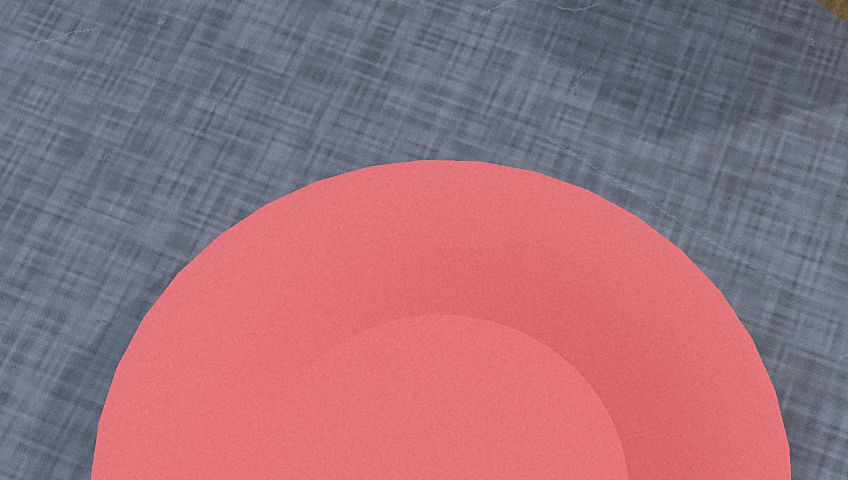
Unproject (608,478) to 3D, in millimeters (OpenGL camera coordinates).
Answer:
(39, -51, -347)

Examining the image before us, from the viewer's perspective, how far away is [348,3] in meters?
0.408

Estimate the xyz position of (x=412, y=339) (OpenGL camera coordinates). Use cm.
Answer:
(-0.3, -2.2, -36.2)

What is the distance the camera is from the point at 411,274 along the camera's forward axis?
1.195 ft

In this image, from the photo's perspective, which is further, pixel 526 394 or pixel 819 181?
pixel 819 181

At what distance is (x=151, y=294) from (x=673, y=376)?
119mm

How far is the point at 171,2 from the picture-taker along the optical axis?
1.343 feet

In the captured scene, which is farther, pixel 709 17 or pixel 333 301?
pixel 709 17

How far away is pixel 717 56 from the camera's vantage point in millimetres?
400

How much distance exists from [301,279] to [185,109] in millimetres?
61

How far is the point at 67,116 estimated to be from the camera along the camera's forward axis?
39.4 centimetres

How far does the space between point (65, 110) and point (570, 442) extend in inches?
5.80

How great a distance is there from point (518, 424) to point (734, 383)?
0.047m

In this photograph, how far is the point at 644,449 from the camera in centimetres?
34.7

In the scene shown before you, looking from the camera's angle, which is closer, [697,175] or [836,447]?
[836,447]

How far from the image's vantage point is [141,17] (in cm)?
40.7

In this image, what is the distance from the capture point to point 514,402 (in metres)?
0.355

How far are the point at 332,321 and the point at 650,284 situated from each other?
0.071m

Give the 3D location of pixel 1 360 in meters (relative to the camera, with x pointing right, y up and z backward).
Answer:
(-0.095, -0.027, -0.366)

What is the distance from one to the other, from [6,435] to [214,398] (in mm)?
48

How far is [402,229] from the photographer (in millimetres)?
364
